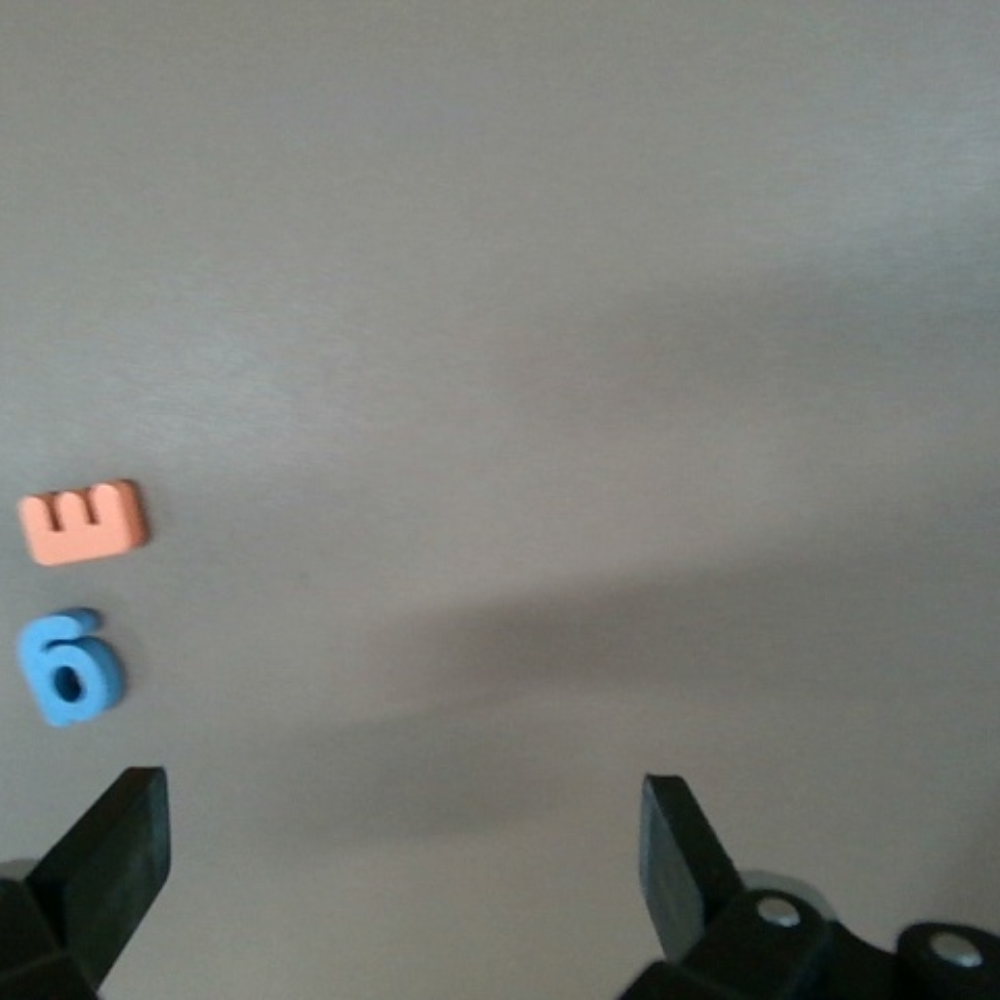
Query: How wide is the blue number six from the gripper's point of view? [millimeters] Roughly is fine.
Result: 26 mm
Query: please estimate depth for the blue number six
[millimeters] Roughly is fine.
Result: 243 mm
